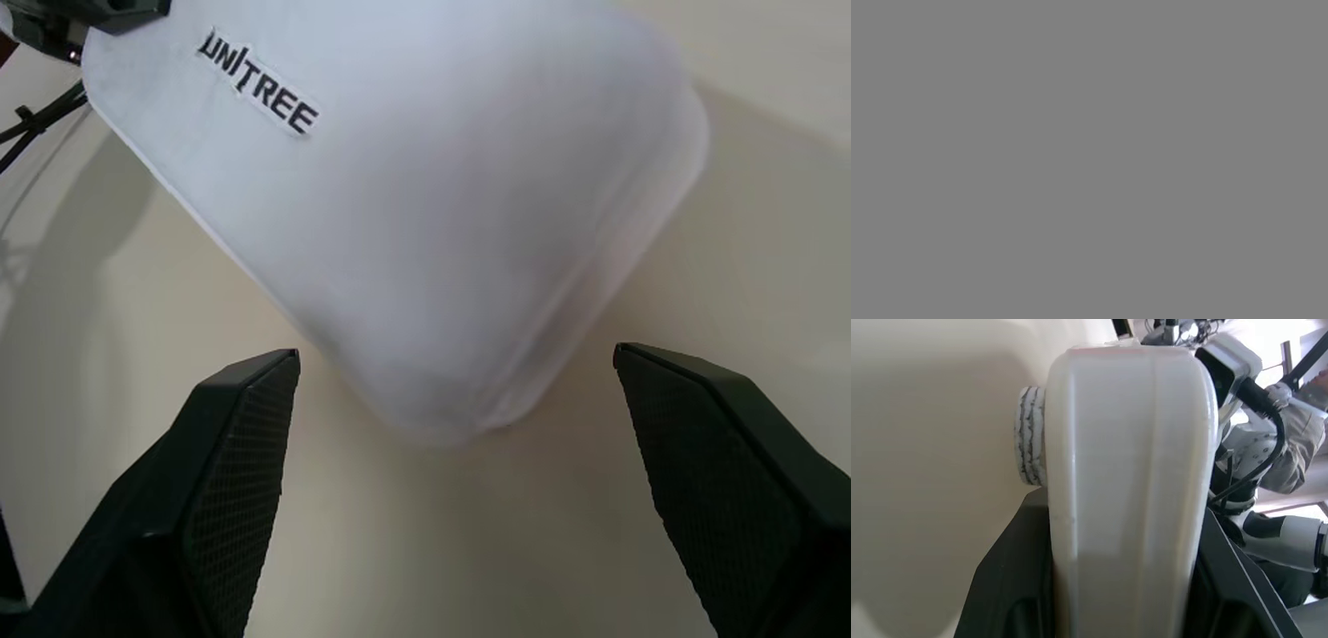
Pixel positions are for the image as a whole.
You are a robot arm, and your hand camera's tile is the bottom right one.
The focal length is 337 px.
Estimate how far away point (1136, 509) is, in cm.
5.6
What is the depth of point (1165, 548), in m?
0.057
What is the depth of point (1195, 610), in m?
0.058
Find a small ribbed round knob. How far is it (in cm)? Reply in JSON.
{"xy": [1030, 435], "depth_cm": 6.4}
